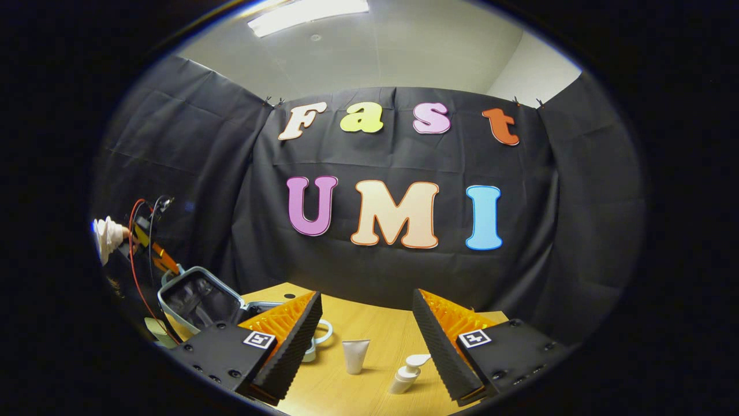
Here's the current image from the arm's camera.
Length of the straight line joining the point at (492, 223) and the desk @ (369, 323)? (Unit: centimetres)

70.4 centimetres.

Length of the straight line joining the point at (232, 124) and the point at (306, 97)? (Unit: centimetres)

60.1 centimetres.

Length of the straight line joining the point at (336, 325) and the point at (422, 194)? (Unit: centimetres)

71.6 centimetres.

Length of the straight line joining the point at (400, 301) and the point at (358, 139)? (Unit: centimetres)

94.8 centimetres.

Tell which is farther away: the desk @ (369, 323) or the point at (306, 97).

The point at (306, 97).

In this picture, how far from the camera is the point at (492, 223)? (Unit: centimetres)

67.9 centimetres.

